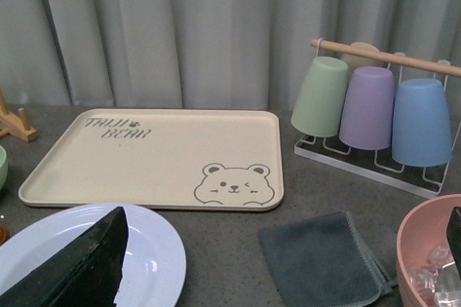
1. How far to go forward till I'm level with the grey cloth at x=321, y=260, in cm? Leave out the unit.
24.1
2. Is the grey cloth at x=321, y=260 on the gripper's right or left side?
right
